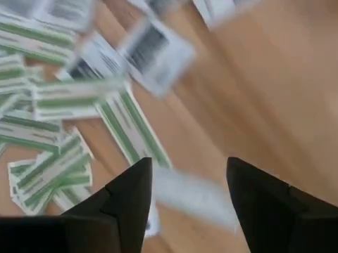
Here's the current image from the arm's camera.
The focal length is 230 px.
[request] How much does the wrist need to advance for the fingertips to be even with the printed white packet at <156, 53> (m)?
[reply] 0.108 metres
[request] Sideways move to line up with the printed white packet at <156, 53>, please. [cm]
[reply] left 2.3 centimetres
